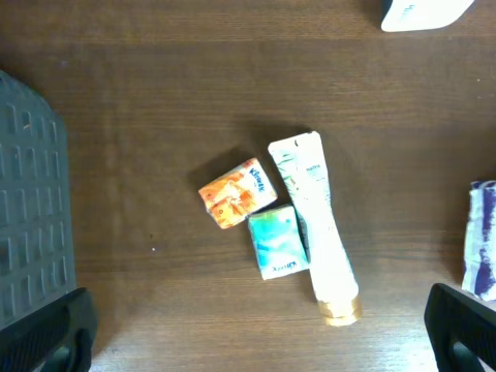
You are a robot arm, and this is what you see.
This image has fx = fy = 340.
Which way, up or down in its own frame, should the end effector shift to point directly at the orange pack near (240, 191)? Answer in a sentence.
To aim directly at the orange pack near (240, 191), the end effector must shift, in its own frame, down.
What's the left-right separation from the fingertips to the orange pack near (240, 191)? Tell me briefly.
Roughly 2.6 cm left for the orange pack near (240, 191).
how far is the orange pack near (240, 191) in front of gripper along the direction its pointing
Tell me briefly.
26.1 cm along the approach axis.
